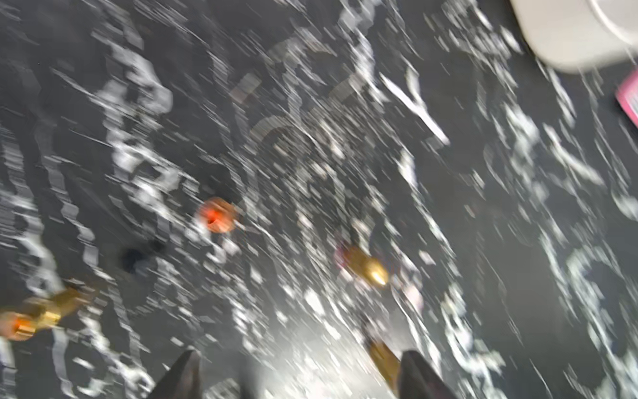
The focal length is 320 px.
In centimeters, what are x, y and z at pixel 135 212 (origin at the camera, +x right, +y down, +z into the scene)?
(-15.6, 1.0, 26.8)

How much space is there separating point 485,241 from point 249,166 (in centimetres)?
23.2

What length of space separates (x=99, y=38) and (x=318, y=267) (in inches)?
10.34

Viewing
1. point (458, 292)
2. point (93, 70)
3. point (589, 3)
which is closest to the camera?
point (589, 3)

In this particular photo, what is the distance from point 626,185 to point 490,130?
157mm

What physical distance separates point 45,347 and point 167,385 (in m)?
0.273

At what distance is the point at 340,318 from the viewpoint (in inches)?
11.67

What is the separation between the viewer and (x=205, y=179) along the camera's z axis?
0.907 feet

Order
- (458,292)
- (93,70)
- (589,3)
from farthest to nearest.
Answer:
(458,292), (93,70), (589,3)

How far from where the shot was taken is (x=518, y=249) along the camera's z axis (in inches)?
12.74

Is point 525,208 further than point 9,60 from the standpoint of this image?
Yes

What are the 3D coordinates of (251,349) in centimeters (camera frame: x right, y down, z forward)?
(-6.0, 12.2, 28.4)

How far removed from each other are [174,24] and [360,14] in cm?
16.7

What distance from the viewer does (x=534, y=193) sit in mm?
326

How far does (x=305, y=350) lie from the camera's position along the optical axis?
292 mm

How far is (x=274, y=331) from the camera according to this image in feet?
0.943

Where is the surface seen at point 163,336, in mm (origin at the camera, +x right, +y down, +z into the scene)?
(-132, 108, 273)

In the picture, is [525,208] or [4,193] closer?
[4,193]

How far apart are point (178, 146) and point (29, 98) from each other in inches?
4.89

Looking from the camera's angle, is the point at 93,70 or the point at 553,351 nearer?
the point at 93,70

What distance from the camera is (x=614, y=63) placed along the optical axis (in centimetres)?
33.9

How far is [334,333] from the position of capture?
296mm

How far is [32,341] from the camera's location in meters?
0.257
